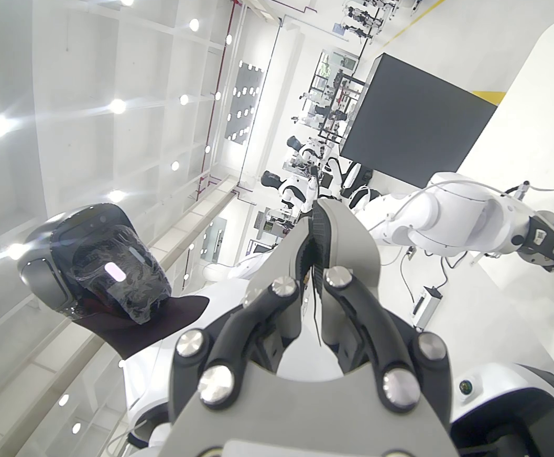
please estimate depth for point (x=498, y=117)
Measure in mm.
614 millimeters.
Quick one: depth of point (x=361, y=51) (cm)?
517.6 centimeters.
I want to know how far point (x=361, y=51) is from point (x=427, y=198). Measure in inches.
255.7 inches.
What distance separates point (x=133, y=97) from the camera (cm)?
447.8 centimeters.
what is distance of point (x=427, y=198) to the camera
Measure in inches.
12.1 inches.
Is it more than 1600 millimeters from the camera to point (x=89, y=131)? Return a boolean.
True
